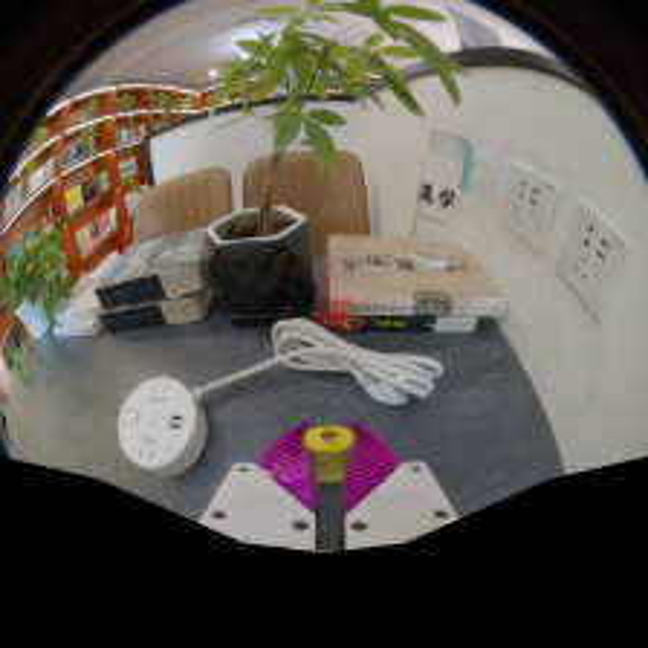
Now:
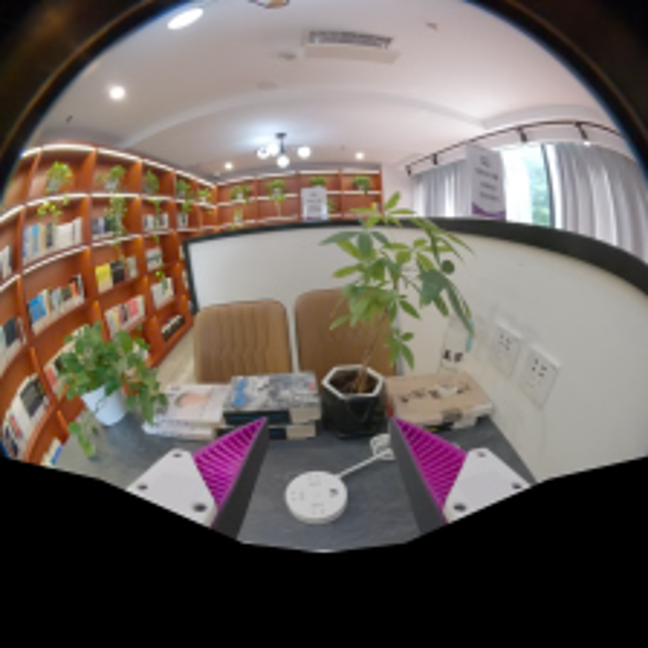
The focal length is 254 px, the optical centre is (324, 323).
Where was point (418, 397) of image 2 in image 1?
[375, 265]
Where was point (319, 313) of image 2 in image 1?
[272, 179]
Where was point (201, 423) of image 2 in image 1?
[87, 312]
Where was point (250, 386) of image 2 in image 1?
[137, 253]
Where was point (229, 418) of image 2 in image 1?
[102, 297]
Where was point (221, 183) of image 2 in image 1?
[205, 90]
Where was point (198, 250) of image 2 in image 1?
[158, 142]
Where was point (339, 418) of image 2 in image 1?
[225, 285]
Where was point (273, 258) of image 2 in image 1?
[237, 137]
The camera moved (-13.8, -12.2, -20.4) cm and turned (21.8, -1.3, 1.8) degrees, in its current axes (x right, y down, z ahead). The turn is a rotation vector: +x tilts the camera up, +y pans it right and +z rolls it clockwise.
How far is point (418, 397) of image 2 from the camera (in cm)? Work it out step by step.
Match in image 1: (375, 265)
Lens distortion: too large to triangulate
Depth by eye ≈ 53.0 cm
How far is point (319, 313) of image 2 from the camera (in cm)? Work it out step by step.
Match in image 1: (272, 179)
Lens distortion: too large to triangulate
Depth by eye ≈ 103.2 cm
